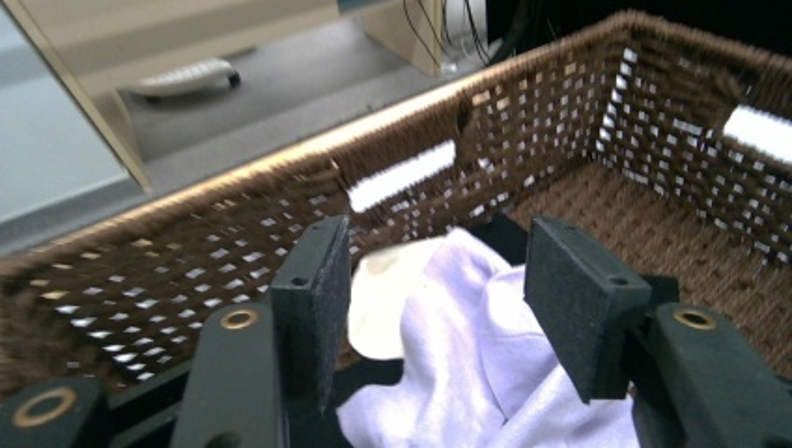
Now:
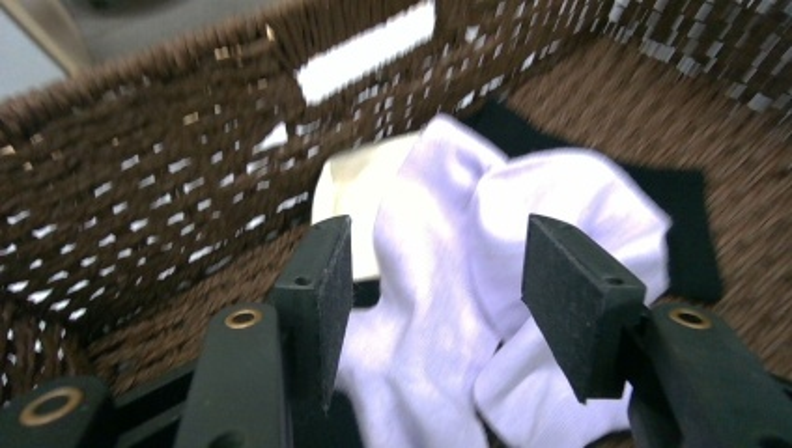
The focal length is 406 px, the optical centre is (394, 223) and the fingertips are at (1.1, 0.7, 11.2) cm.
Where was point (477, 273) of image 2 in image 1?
[485, 358]
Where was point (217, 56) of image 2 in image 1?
[297, 180]
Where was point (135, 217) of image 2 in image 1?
[210, 296]
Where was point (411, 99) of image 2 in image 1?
[434, 211]
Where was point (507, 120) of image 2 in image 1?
[512, 229]
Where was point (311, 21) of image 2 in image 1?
[365, 157]
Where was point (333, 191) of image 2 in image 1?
[368, 281]
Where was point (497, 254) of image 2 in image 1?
[502, 341]
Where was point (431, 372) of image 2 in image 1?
[447, 440]
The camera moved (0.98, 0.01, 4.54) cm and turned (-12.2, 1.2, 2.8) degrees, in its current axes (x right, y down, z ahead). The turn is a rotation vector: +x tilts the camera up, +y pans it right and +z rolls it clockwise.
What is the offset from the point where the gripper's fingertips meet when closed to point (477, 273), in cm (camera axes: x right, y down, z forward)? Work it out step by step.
Match in image 1: (485, 358)
Lens distortion: small, but the parallax is too slight for a reliable depth
Depth by eye ≈ 17.2 cm
Right of the camera = (x - centre x) * depth / focal length = (477 - 394) * 17.2 / 406 = 3.5 cm
Down from the camera = (y - centre y) * depth / focal length = (273 - 223) * 17.2 / 406 = 2.1 cm
From the fingertips = (right, down, depth) - fingertips = (3.5, 2.1, 17.2) - (1.1, 0.7, 11.2) = (2.4, 1.4, 6.0) cm
Would the fingertips close on that exact spot? no
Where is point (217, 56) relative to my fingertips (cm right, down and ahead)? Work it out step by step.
Match in image 1: (297, 180)
Lens distortion: small
With the camera's turn undone = (297, 180) rotated by (12.2, -1.2, -2.8) degrees = (279, 94)
Parallax in x = 279 - 217 = 62 px
Pixels from centre = 279 - 394 = -115 px
Depth = (focal length * move right - pixels from centre * move ahead) / parallax = (406 * 0.98 - (-115) * 4.54) / 62 = (397.88 - (-522.1)) / 62 = 919.98 / 62 = 14.8 cm
Right of the camera = (x - centre x) * depth / focal length = (217 - 394) * 14.8 / 406 = -6.5 cm
Down from the camera = (y - centre y) * depth / focal length = (56 - 223) * 14.8 / 406 = -6.1 cm
From the fingertips = (right, down, depth) - fingertips = (-6.5, -6.1, 14.8) - (1.1, 0.7, 11.2) = (-7.6, -6.8, 3.6) cm
Would the fingertips close on that exact spot? no
